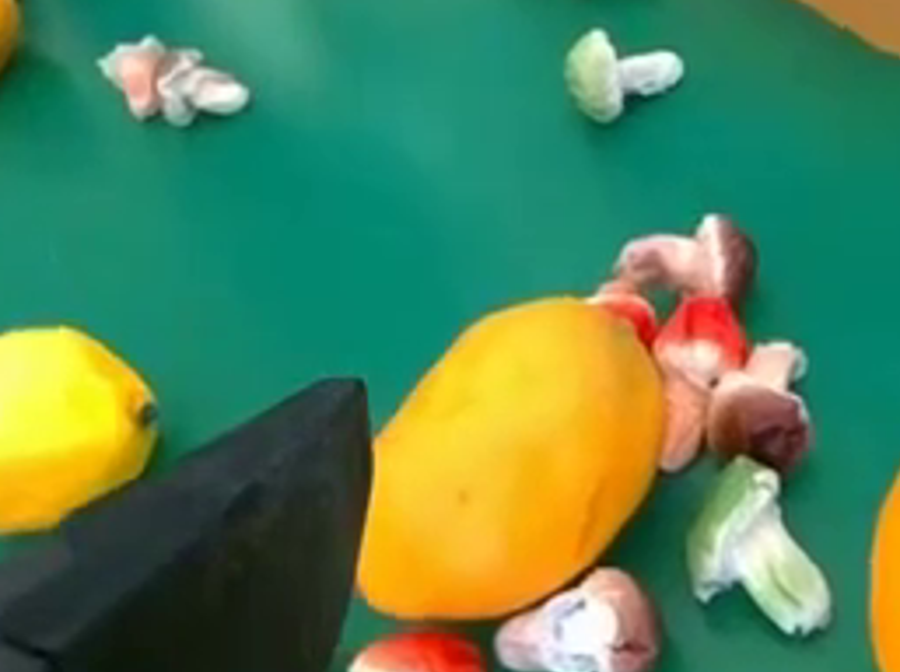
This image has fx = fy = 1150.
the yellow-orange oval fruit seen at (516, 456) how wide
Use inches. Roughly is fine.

~2 inches

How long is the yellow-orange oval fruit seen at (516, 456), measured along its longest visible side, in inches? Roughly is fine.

~3 inches

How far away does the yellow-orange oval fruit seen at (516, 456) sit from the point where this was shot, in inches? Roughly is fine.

~9 inches

